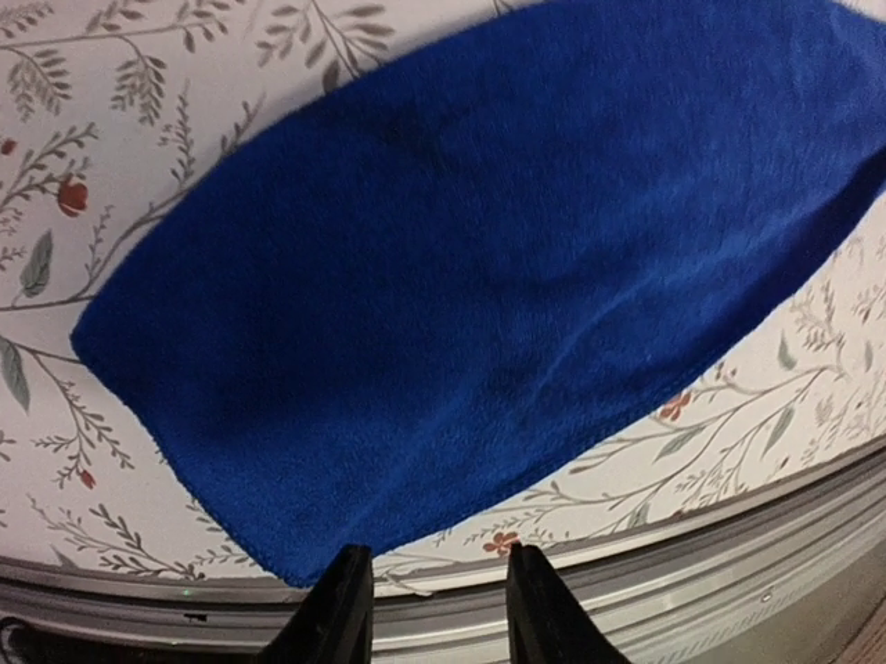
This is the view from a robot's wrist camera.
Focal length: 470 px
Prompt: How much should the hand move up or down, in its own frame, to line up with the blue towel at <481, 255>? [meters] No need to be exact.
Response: up: 0.05 meters

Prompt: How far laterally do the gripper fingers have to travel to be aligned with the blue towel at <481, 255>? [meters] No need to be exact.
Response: right: 0.01 meters

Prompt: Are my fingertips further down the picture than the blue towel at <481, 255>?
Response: yes

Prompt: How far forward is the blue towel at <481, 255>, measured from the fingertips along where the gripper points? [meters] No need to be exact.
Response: 0.07 meters

